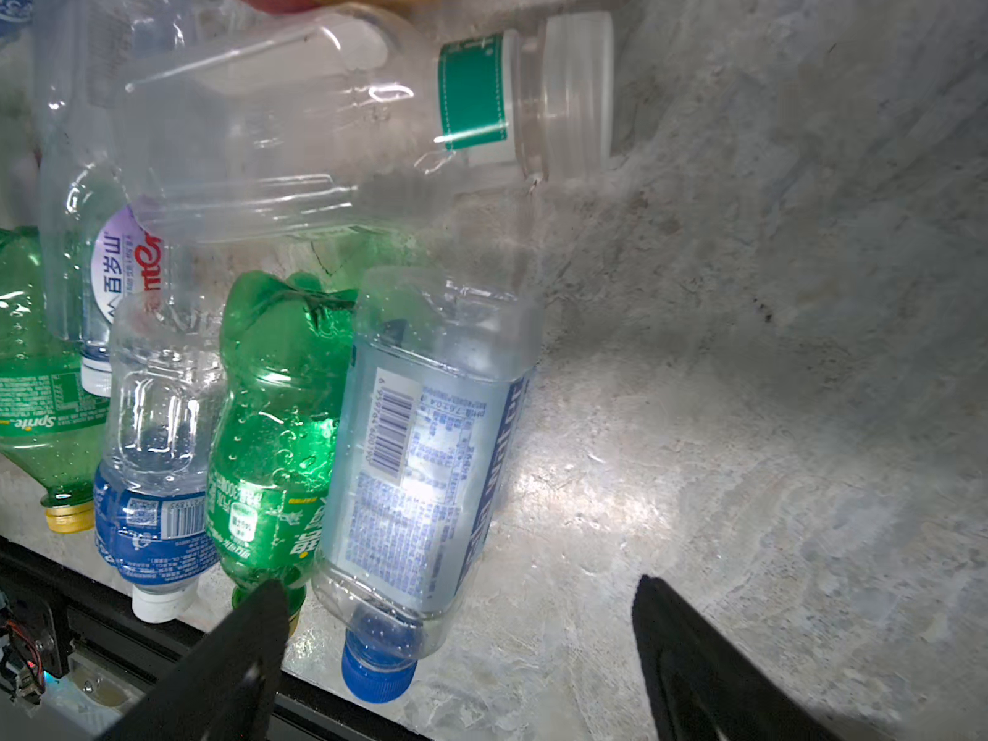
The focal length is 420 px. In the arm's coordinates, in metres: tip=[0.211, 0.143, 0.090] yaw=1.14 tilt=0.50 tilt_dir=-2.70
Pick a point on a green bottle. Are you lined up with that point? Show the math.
Green bottle: at (44, 415)
Going straight down, the gripper lands at: (533, 463)
Gap right in the picture ≈ -0.244 m
Gap up in the picture ≈ 0.006 m
Picture right, in the arm's axes = (cos(yaw), sin(yaw)) = (cos(1.14), sin(1.14)) = (0.418, 0.909)
Picture up, in the arm's axes = (-sin(yaw), cos(yaw)) = (-0.909, 0.418)
Move = gap right * picture right + gap up * picture up = -0.244 * (0.418, 0.909) + 0.006 * (-0.909, 0.418) = (-0.107, -0.219) m
Goal = tip + move = (0.211, 0.143) + (-0.107, -0.219) = (0.104, -0.076) m
Distance to move = sqrt((-0.107)^2 + (-0.219)^2) = 0.244 m
Lined up (within 0.02 m)? 0.244 >= 0.02, so no
